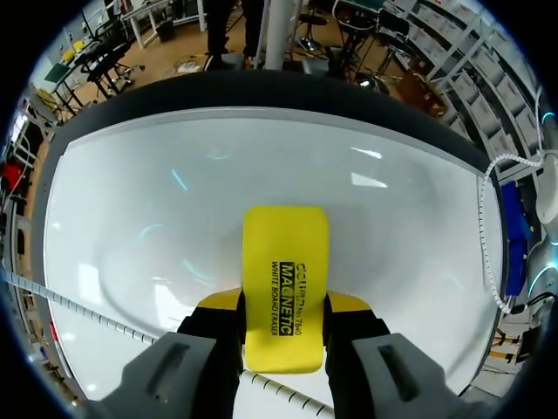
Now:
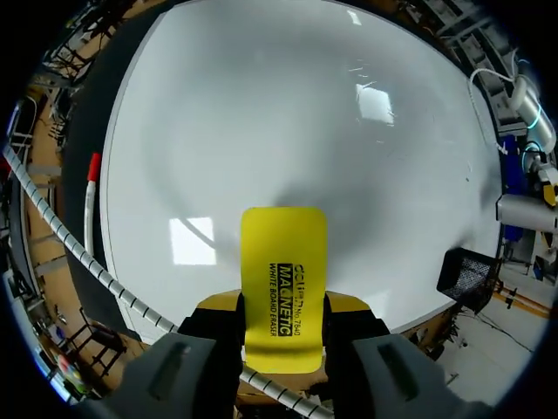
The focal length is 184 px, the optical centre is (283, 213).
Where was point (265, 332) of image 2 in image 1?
moved
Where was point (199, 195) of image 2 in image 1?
out of view
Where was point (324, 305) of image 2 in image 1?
on the gripper
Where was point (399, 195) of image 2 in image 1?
out of view
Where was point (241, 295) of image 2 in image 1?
on the gripper
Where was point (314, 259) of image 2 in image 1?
moved
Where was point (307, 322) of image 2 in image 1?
moved
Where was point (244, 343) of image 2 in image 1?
on the gripper
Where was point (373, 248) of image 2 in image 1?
out of view
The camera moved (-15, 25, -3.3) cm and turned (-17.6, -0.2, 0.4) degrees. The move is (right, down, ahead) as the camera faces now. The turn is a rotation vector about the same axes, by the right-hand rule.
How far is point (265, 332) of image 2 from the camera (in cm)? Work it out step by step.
Same point in image 1: it moved, so can't triangulate
Depth ~ 8.3 cm
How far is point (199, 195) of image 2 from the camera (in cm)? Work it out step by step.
Same point in image 1: out of view, so can't triangulate
Depth ~ 15.9 cm
